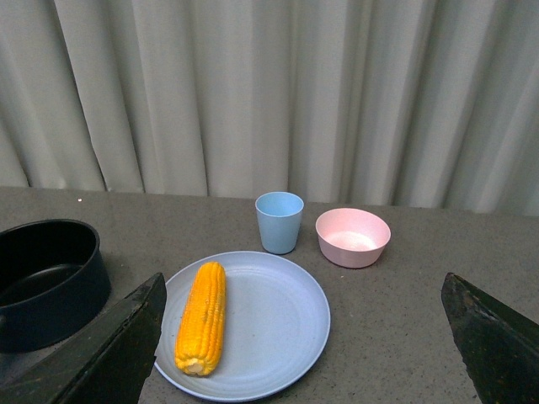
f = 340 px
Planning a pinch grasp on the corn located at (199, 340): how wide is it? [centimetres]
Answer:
roughly 4.8 cm
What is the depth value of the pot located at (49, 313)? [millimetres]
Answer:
Approximately 384 mm.
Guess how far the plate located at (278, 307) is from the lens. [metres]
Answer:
Depth: 0.453 m.
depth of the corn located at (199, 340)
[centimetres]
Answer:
Roughly 35.5 cm from the viewpoint.
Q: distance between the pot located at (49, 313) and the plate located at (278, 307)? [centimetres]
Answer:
Around 27.6 cm, point to point.
